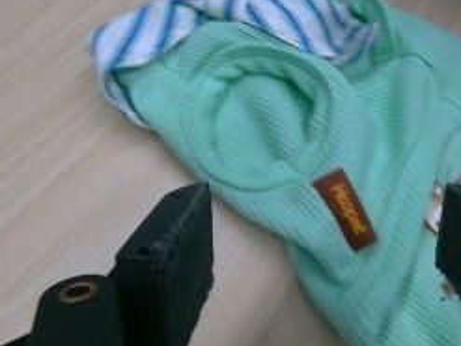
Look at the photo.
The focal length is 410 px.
the garment vs the orange tag nearer - The orange tag.
the orange tag width (real) - 1 cm.
longest side of the orange tag - 3 cm.
Euclidean the orange tag @ x=344, y=208–the garment @ x=417, y=122 - 6 cm.
